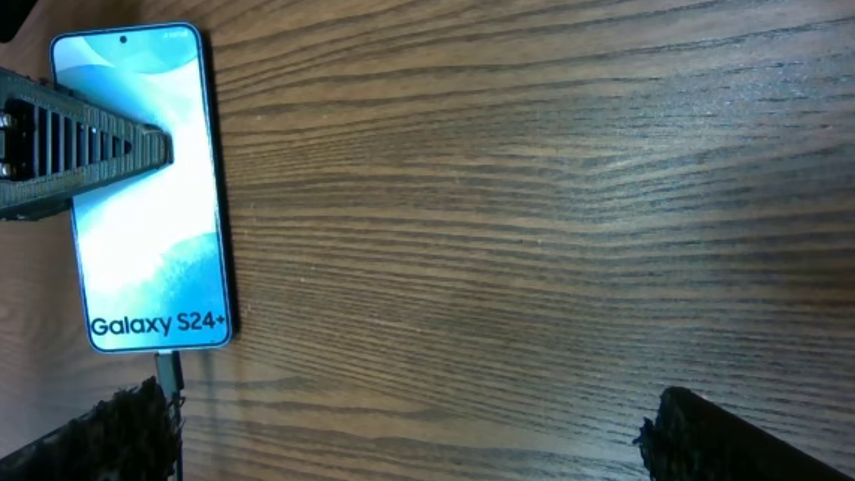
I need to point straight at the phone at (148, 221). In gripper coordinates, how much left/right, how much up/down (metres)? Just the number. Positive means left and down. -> [0.138, 0.024]
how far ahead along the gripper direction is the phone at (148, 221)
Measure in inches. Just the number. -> 5.9
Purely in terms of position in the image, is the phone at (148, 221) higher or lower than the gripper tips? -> higher
